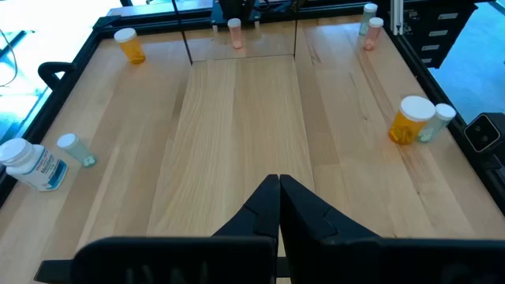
how far left-right is the white bottle at (34, 166) relative to the hand
Use cm. Left by 32.7 centimeters.
find the forward offset of the white bottle at (34, 166) from the fingertips along the tool axis
Use cm. 23.2 centimeters.
